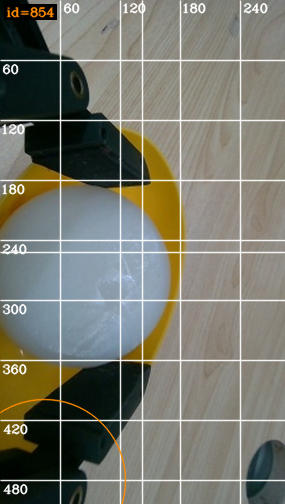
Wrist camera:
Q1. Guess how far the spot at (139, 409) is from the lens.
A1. ~156 mm.

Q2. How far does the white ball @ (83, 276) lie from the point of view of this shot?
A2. ~66 mm.

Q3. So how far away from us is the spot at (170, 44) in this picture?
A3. ~194 mm.

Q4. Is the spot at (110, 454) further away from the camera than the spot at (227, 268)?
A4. No.

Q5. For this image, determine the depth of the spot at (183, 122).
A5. ~192 mm.

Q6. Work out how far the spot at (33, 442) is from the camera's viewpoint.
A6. ~70 mm.

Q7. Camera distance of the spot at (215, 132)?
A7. ~204 mm.

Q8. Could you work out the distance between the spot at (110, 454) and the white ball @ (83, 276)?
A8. ~136 mm.

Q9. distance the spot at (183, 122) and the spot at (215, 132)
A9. ~30 mm.

